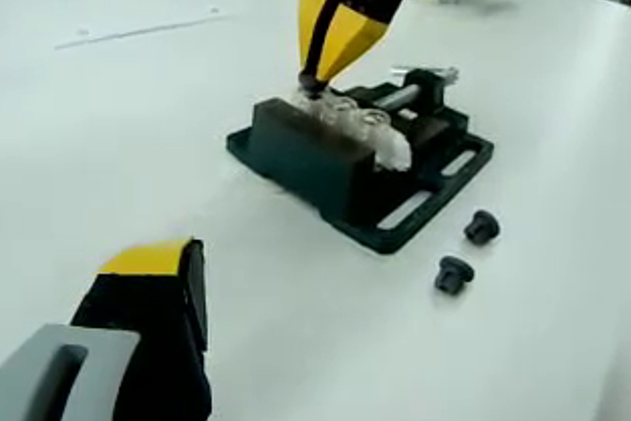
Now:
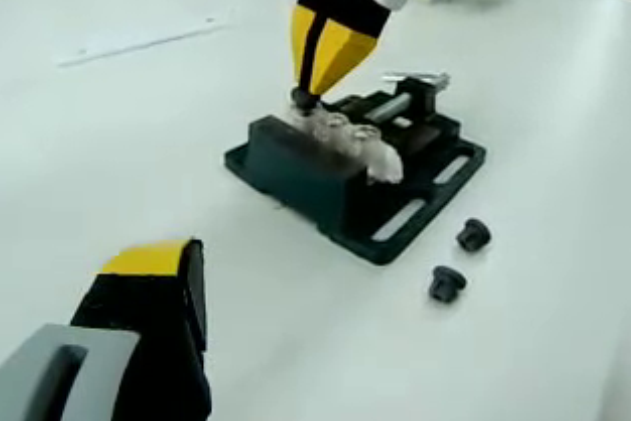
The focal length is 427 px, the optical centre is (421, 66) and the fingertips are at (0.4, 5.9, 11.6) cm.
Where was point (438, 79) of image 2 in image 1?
[447, 73]
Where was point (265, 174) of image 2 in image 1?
[268, 158]
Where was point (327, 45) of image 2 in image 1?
[338, 31]
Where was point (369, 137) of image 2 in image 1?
[378, 123]
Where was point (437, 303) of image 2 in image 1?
[443, 294]
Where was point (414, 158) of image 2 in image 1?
[420, 149]
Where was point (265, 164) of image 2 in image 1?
[268, 147]
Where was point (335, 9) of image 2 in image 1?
out of view
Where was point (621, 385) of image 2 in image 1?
[621, 384]
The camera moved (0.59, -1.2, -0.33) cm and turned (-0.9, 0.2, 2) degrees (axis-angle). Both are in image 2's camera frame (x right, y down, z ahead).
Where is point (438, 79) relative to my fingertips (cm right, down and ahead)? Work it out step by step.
In image 1: (447, 73)
Lens distortion: small
Corrected for the turn = (447, 73) rotated by (0.9, -0.2, -2) degrees = (446, 65)
Shift in y = 65 - 79 = -14 px
Pixels from centre = 65 - 66 = -1 px
Depth = (focal length * move down - pixels from centre * move ahead) / shift = (427 * (-1.2) - (-1) * (-0.33)) / (-14) = (-512.4 - 0.33) / (-14) = -512.73 / (-14) = 36.6 cm
Right of the camera = (x - centre x) * depth / focal length = (438 - 421) * 36.6 / 427 = 1.5 cm
Down from the camera = (y - centre y) * depth / focal length = (79 - 66) * 36.6 / 427 = 1.1 cm
Offset = (right, down, depth) - fingertips = (1.5, 1.1, 36.6) - (0.4, 5.9, 11.6) = (1.1, -4.8, 25.0) cm
Would closing now pinch that exact spot? no
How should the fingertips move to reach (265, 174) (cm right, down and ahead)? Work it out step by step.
In image 1: (268, 158)
Lens distortion: too large to triangulate
Estimated depth ≈ 24.8 cm
Right of the camera ≈ -9.7 cm
Down from the camera ≈ 6.8 cm
Offset = (right, down, depth) - fingertips = (-9.7, 6.8, 24.8) - (0.4, 5.9, 11.6) = (-10.1, 0.9, 13.2) cm
Would closing now pinch that exact spot? no
